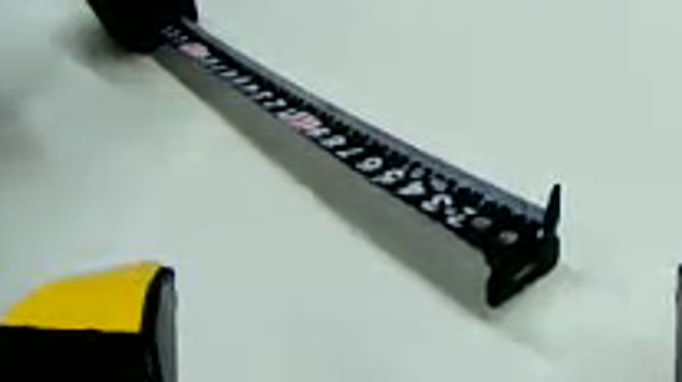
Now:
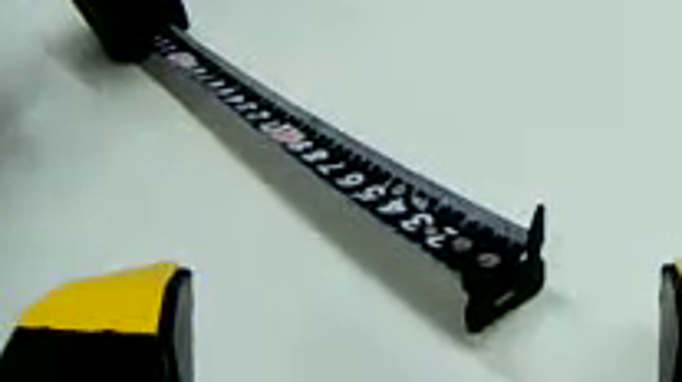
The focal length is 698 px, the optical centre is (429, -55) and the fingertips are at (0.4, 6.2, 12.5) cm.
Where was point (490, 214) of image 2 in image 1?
[507, 195]
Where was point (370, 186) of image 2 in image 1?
[389, 169]
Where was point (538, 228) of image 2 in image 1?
[554, 207]
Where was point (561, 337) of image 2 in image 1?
[577, 309]
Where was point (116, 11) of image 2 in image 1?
out of view
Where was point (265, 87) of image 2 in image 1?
[279, 76]
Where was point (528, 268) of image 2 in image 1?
[545, 245]
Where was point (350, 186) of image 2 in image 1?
[370, 169]
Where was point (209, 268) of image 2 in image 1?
[207, 259]
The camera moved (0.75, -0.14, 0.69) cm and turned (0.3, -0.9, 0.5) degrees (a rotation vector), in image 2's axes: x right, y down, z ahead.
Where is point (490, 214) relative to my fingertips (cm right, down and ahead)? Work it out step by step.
Match in image 1: (507, 195)
Lens distortion: large, but it has little effect on this depth
Without the rotation = (507, 195) rotated by (-0.3, 0.9, -0.5) degrees = (520, 199)
Parallax in x = 520 - 490 = 30 px
Pixels from centre = 520 - 429 = 91 px
Depth = (focal length * move right - pixels from centre * move ahead) / parallax = (698 * 0.75 - 91 * 0.69) / 30 = (523.5 - 62.79) / 30 = 460.71 / 30 = 15.4 cm
Right of the camera ~ 1.4 cm
Down from the camera ~ 6.3 cm
Offset = (right, down, depth) - fingertips = (1.4, 6.3, 15.4) - (0.4, 6.2, 12.5) = (1.0, 0.1, 2.9) cm
Would closing now pinch that exact spot? no
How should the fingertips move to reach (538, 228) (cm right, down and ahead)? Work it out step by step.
Match in image 1: (554, 207)
Lens distortion: large, but it has little effect on this depth
Without the rotation = (554, 207) rotated by (-0.3, 0.9, -0.5) degrees = (568, 211)
Parallax in x = 568 - 538 = 30 px
Pixels from centre = 568 - 429 = 139 px
Depth = (focal length * move right - pixels from centre * move ahead) / parallax = (698 * 0.75 - 139 * 0.69) / 30 = (523.5 - 95.91) / 30 = 427.59 / 30 = 14.3 cm
Right of the camera ~ 2.4 cm
Down from the camera ~ 6.2 cm
Offset = (right, down, depth) - fingertips = (2.4, 6.2, 14.3) - (0.4, 6.2, 12.5) = (2.0, 0.0, 1.8) cm
Would closing now pinch that exact spot? no
